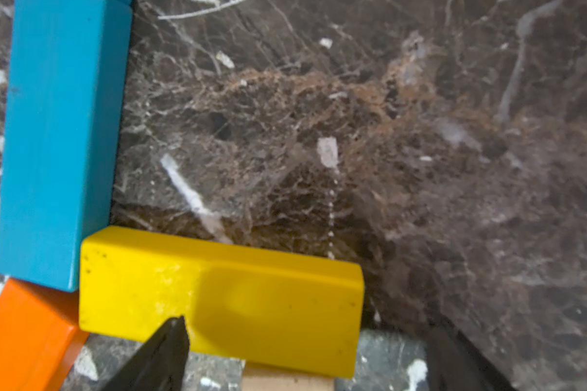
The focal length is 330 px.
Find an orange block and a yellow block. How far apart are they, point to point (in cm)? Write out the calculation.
Orange block: at (30, 342), depth ≈ 11.1 cm
Yellow block: at (270, 308), depth ≈ 10.0 cm
Offset in the image plane ≈ 8.4 cm
Depth offset = 11.1 - 10.0 = 1.1 cm
Distance = √(offset in the image plane² + depth offset²) = √(8.4² + 1.1²) = 8.5 cm
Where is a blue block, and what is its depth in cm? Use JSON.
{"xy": [72, 25], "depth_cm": 9.8}
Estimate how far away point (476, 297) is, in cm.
11.0
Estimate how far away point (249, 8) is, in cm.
10.8
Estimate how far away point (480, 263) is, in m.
0.109
